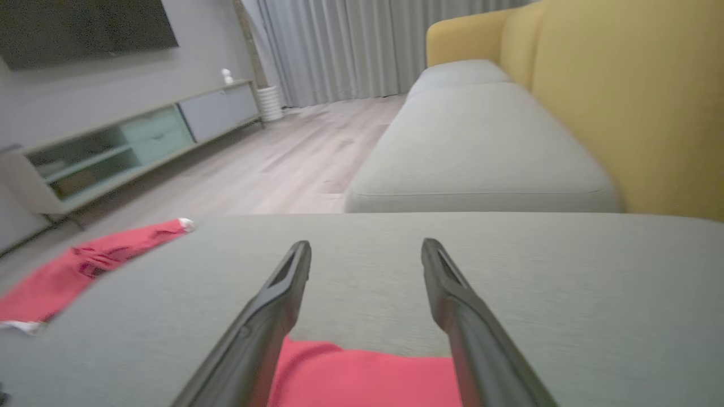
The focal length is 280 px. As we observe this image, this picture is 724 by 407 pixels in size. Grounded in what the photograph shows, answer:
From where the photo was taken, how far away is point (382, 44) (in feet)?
10.648

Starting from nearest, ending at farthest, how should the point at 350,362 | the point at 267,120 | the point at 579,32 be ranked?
the point at 350,362 → the point at 579,32 → the point at 267,120

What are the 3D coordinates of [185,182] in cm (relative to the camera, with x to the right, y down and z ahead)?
(-127.6, -31.1, 198.9)

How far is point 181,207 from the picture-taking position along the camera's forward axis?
1.630m

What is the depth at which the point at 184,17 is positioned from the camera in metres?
2.421

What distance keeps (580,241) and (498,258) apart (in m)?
0.107

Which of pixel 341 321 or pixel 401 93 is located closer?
pixel 341 321

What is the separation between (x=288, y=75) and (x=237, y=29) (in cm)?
84.2

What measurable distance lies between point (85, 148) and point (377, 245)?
7.202ft

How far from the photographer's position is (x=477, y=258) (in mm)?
329

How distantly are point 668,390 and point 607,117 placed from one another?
2.083ft

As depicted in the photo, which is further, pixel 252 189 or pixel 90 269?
pixel 252 189

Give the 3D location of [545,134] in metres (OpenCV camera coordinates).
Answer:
(0.453, -0.226, 0.679)

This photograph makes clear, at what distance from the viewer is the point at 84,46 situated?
1701 mm

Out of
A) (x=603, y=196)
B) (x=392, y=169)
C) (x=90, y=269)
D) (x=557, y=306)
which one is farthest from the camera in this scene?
(x=392, y=169)

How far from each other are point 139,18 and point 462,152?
276.4 centimetres

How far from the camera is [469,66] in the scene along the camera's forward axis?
188.6cm

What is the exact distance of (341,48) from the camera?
11.126ft

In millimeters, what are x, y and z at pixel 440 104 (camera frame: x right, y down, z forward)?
(298, -462, 1056)

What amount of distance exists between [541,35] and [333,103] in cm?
284.9

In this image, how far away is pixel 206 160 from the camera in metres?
2.393

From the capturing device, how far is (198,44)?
2.576 meters

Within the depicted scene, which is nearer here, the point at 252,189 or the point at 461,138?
the point at 461,138
